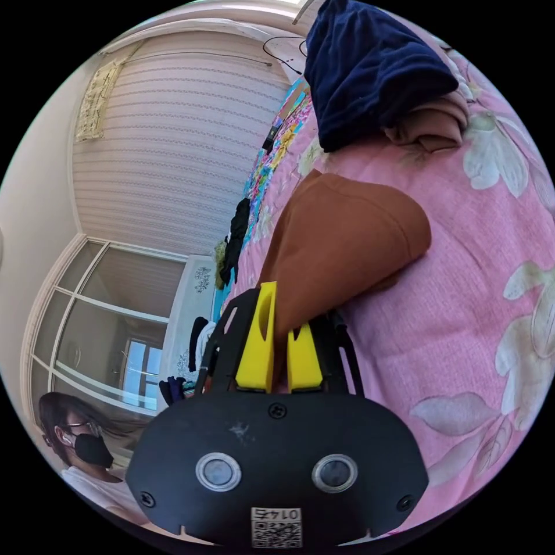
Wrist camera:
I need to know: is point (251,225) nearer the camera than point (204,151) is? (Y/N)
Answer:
Y
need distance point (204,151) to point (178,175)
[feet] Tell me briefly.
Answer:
approx 1.4 feet
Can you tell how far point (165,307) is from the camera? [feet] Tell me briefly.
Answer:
I'd estimate 5.9 feet.
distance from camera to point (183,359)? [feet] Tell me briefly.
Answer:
4.6 feet, roughly.
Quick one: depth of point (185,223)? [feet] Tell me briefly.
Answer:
6.5 feet.
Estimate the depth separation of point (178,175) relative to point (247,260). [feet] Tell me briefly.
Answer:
It's 2.7 feet farther away.
